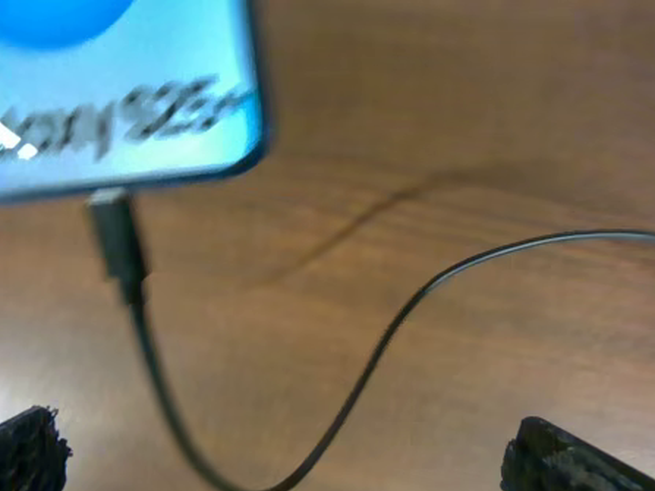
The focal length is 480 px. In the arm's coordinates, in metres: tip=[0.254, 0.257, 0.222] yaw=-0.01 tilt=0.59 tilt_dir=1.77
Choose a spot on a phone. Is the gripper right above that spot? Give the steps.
Phone: pixel (79, 96)
Where the gripper would land: (337, 363)
Offset right in the picture ~ -0.038 m
Offset up in the picture ~ 0.065 m
Picture right, in the arm's axes = (cos(yaw), sin(yaw)) = (cos(-0.01), sin(-0.01)) = (1.000, -0.010)
Picture up, in the arm's axes = (-sin(yaw), cos(yaw)) = (0.010, 1.000)
Move = offset right * picture right + offset up * picture up = -0.038 * (1.000, -0.010) + 0.065 * (0.010, 1.000) = (-0.037, 0.065) m
New position = tip + move = (0.254, 0.257) + (-0.037, 0.065) = (0.217, 0.322) m
Distance to move = sqrt((-0.037)**2 + 0.065**2) = 0.075 m
Lined up (within 0.02 m)? 0.075 >= 0.02, so no
